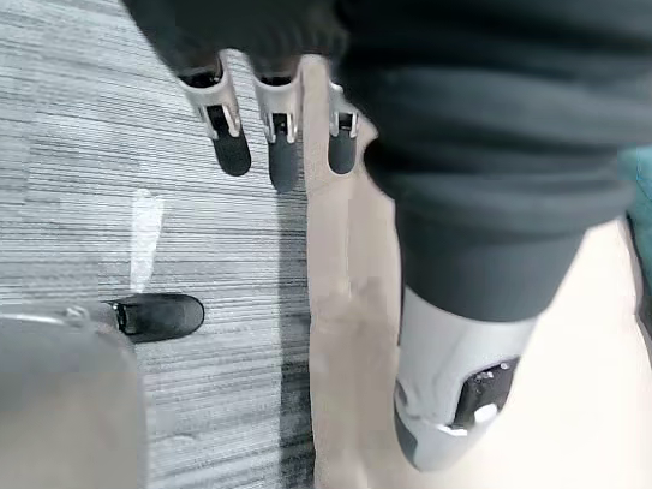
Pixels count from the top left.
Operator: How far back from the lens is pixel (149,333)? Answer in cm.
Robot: 52.1
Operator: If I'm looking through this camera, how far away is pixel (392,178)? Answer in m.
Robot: 0.066
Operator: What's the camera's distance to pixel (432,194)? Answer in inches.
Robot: 2.4
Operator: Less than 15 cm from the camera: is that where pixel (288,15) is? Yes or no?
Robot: yes
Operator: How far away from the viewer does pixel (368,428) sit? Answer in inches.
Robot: 14.7
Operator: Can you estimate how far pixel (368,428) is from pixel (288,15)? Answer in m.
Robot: 0.388
